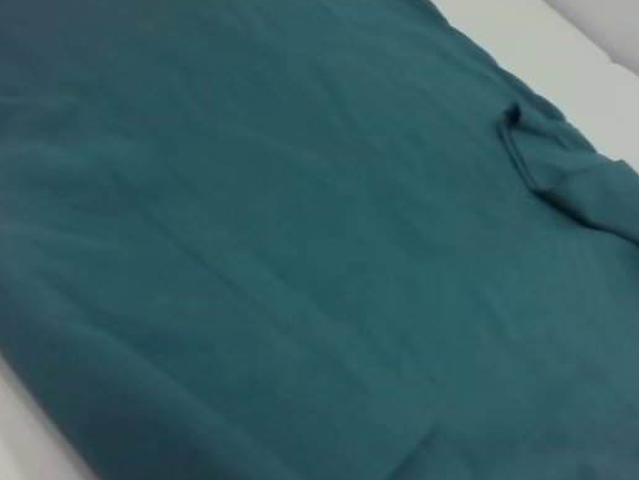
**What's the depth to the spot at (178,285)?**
Its depth is about 261 millimeters.

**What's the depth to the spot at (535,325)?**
Its depth is about 361 millimeters.

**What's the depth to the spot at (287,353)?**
Its depth is about 262 millimeters.

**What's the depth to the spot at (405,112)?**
Its depth is about 481 millimeters.

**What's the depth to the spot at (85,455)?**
Its depth is about 210 millimeters.

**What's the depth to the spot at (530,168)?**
Its depth is about 503 millimeters.

